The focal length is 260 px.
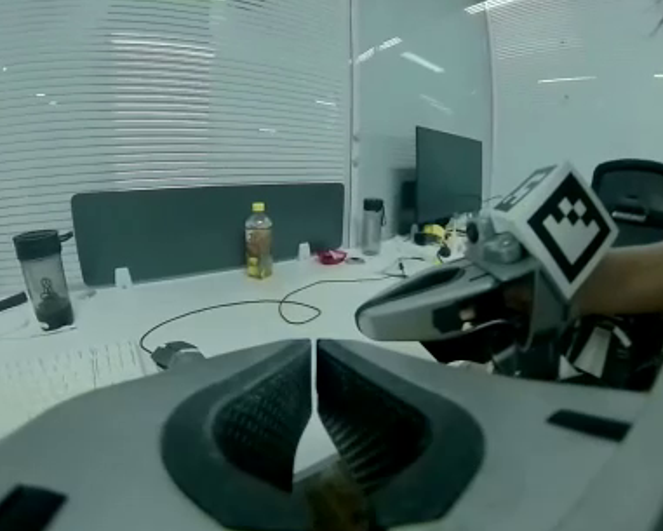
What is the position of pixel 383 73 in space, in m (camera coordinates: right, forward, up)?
(0.229, 0.871, 0.761)

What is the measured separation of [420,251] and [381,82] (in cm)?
68.8

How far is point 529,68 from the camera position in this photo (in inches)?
46.76

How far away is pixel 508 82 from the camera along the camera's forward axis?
1.328 m

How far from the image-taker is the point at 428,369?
8.6cm

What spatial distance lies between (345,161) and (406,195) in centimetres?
38.0

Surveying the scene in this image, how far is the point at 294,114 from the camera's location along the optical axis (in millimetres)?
730

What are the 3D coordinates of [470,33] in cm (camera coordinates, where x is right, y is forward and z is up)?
(94.1, 116.0, 140.8)

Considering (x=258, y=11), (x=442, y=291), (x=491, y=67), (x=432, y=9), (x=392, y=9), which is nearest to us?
(x=442, y=291)

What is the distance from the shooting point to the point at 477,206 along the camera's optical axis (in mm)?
1306

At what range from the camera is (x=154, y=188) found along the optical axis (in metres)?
0.549

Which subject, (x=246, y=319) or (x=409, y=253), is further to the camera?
(x=409, y=253)

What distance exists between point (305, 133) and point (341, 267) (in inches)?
17.84

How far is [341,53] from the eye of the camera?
2.440ft

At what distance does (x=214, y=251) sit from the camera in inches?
27.51

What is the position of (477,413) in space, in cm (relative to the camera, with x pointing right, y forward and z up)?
(3.6, 5.9, -3.7)

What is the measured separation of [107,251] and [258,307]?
412mm

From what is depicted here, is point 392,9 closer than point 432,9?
Yes

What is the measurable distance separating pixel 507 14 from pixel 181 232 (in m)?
2.355

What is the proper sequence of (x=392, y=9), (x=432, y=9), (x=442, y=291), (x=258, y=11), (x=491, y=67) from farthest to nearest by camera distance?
(x=491, y=67), (x=432, y=9), (x=392, y=9), (x=258, y=11), (x=442, y=291)

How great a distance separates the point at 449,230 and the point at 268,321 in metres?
0.946

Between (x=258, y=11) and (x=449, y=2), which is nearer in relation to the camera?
(x=258, y=11)

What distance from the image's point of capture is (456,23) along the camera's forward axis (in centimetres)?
106.2
